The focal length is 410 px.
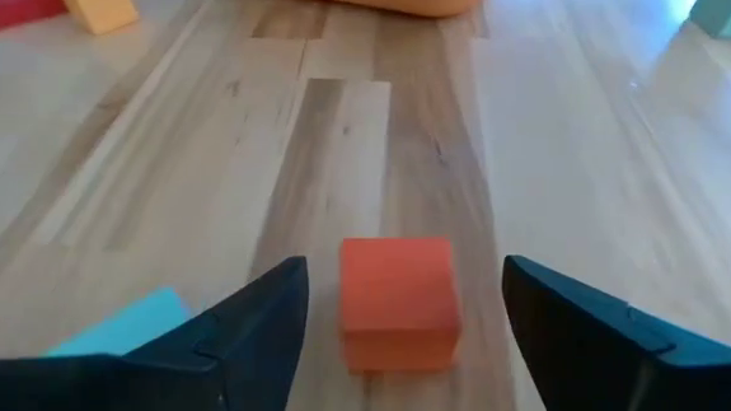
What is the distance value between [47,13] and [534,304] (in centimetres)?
33.3

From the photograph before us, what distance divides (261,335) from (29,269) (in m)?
0.126

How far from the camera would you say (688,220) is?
156 mm

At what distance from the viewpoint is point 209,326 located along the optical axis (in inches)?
2.70

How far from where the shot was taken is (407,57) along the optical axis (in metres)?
0.231

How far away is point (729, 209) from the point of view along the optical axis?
0.159 metres

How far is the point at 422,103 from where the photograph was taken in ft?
0.672

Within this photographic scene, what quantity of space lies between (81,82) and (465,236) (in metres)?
0.216

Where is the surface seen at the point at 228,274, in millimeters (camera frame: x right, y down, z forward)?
(-48, 24, 145)

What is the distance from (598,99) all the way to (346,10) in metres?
0.163

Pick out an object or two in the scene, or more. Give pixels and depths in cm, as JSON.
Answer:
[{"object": "red-orange cube", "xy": [397, 299], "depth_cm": 10.7}]

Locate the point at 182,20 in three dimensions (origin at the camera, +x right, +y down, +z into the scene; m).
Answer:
(-0.117, -0.118, 0.264)

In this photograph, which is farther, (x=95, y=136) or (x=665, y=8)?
(x=665, y=8)

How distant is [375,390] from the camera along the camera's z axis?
120mm

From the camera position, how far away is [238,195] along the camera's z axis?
0.554ft

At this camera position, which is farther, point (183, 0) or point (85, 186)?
point (183, 0)

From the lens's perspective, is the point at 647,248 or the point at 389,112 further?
the point at 389,112

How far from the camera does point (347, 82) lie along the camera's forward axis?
8.58 inches
